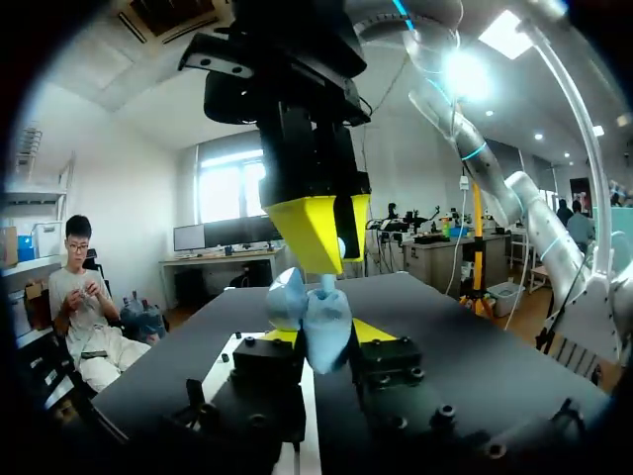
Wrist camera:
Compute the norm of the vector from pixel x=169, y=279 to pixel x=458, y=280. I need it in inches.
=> 131.2 inches
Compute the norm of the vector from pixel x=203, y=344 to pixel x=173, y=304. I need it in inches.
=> 107.5 inches
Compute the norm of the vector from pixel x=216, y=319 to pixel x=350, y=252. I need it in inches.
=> 18.9 inches
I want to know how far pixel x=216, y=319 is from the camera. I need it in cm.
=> 44.4 centimetres
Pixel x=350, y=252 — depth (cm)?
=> 11.0 centimetres
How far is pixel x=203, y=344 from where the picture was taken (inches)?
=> 12.5 inches
